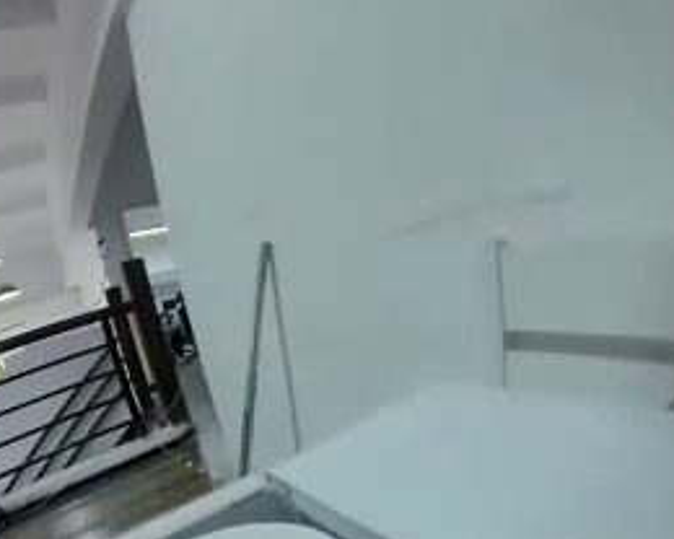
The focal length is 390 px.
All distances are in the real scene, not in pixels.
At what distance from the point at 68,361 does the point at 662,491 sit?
292.1 centimetres

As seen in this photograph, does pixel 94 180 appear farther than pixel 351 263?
Yes

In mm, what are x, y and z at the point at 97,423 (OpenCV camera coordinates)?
(-1682, 954, 2324)

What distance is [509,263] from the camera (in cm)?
46.3

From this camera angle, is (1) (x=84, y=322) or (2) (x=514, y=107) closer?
(2) (x=514, y=107)

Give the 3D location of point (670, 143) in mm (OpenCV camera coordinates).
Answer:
(315, -147, 333)

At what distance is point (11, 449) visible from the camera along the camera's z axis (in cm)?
193.4

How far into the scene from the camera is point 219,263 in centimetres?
116.0

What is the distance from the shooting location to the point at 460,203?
53.4 centimetres

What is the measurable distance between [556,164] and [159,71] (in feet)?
4.35

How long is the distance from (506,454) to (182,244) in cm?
131.4

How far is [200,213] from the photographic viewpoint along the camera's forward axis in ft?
3.96

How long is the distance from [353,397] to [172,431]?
208.8 cm

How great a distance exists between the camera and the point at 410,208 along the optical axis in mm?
600

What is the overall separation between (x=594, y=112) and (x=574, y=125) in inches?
1.04

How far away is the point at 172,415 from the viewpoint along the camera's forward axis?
240.3cm

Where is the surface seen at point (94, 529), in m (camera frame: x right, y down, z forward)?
(-1.213, 1.161, 1.426)

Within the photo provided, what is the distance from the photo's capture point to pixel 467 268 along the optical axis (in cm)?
52.8

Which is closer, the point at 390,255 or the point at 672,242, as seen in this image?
the point at 672,242

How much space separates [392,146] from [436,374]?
0.35m

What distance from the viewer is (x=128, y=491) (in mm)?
1774

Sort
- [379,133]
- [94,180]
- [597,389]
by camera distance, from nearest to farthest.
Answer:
[597,389], [379,133], [94,180]

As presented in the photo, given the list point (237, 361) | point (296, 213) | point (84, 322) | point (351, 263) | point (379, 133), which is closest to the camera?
point (379, 133)
